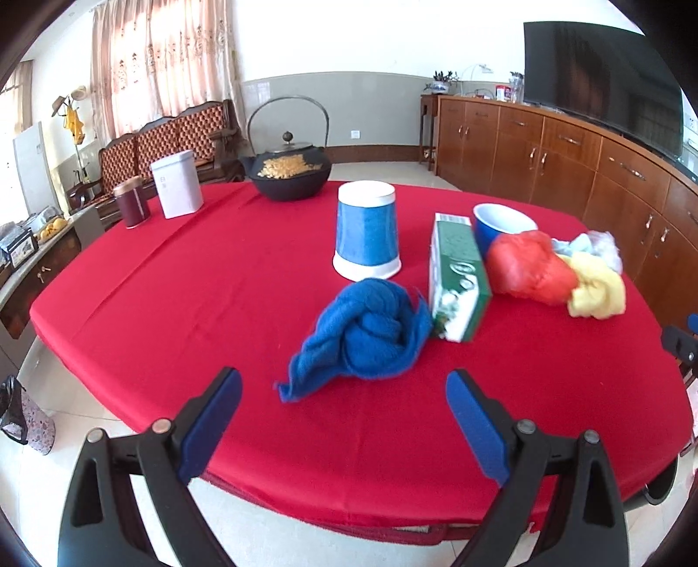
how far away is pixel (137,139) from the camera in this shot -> 167.8 centimetres
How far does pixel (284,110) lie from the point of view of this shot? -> 201.8 centimetres
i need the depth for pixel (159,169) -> 38.4 centimetres
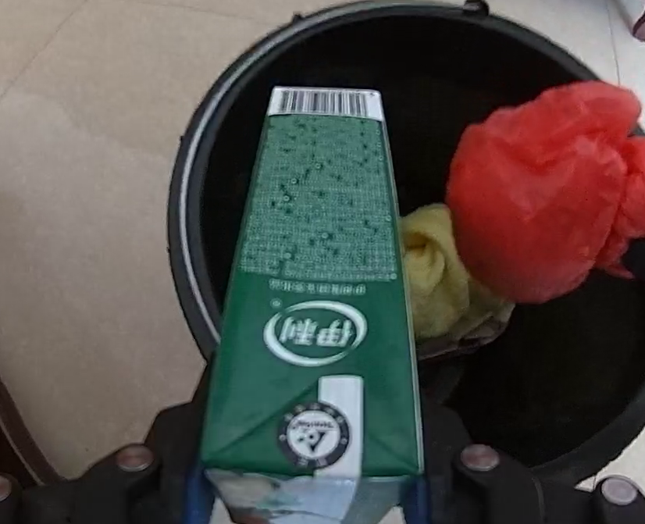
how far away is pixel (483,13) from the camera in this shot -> 22.9 centimetres
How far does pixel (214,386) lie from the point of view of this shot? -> 8.3 centimetres
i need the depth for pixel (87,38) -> 53.6 centimetres
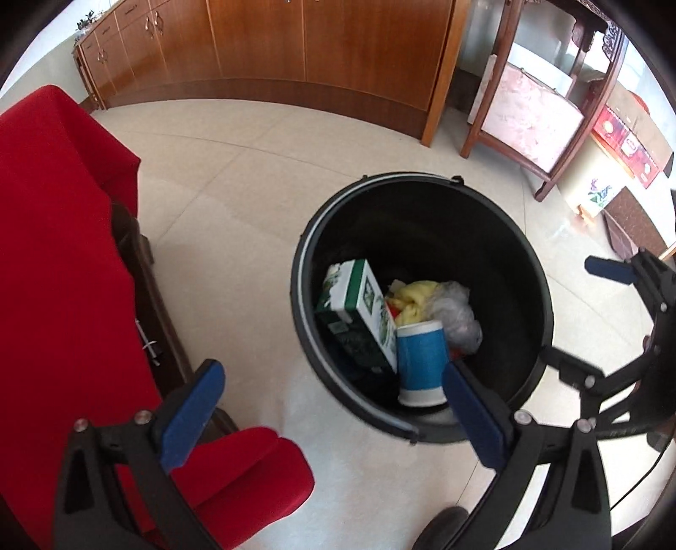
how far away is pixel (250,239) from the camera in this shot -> 49.7 centimetres
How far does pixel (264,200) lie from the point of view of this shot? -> 54.1 centimetres
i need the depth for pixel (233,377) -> 38.8 centimetres
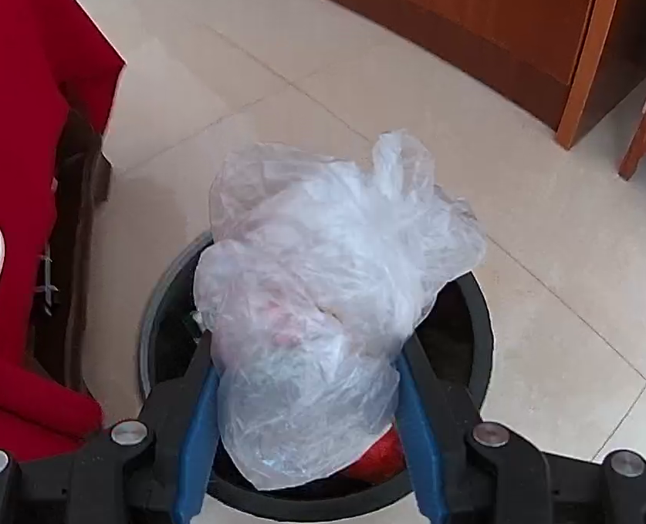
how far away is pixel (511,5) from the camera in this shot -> 64.4 centimetres
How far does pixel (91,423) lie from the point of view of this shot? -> 34.8 centimetres
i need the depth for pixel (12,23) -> 39.8 centimetres
